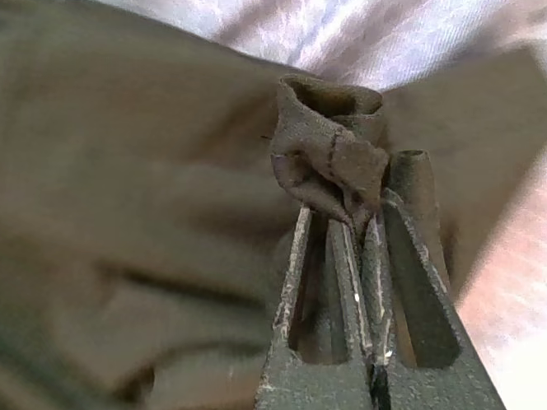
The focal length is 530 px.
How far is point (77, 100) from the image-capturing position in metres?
0.178

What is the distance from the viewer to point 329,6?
0.576 feet

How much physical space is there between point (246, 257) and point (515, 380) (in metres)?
0.114

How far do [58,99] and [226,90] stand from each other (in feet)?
0.183

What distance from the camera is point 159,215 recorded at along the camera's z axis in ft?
0.601

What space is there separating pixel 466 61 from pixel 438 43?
0.038 ft

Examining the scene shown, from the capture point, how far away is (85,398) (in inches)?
8.08

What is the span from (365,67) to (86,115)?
0.315ft

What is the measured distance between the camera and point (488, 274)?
188mm

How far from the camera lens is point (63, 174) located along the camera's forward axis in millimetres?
183

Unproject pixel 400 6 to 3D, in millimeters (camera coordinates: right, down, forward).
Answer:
(43, -66, 173)

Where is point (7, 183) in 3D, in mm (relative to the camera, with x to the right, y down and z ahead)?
(-89, -7, 183)

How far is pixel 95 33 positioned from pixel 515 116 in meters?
0.137

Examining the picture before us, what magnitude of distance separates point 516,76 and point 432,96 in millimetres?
28

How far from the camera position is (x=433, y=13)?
17.3 cm

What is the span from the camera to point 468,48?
17.2 centimetres

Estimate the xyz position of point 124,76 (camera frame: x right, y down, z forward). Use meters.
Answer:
(-0.048, -0.042, 0.174)

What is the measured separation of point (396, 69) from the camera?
0.180m
